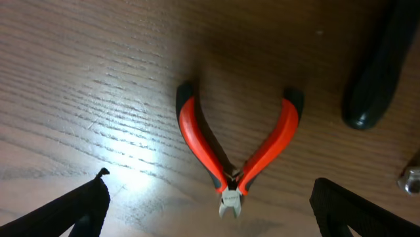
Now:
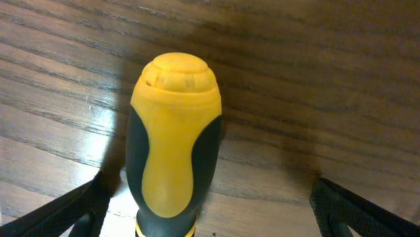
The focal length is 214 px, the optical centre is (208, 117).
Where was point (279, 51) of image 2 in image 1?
out of view
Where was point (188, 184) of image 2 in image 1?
out of view
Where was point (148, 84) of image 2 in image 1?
out of view
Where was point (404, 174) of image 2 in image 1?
out of view
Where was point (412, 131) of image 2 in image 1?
out of view
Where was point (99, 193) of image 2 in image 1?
on the gripper
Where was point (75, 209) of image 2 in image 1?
on the gripper
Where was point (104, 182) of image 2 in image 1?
on the gripper
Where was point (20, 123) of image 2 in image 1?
out of view
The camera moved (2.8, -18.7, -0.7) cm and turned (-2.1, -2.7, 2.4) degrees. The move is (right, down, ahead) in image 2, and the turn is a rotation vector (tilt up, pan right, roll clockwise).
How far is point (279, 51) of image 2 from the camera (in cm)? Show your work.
In image 1: out of view, so can't triangulate
Depth ~ 7.5 cm
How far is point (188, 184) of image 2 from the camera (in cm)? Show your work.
In image 1: out of view, so can't triangulate
Depth ~ 6.9 cm
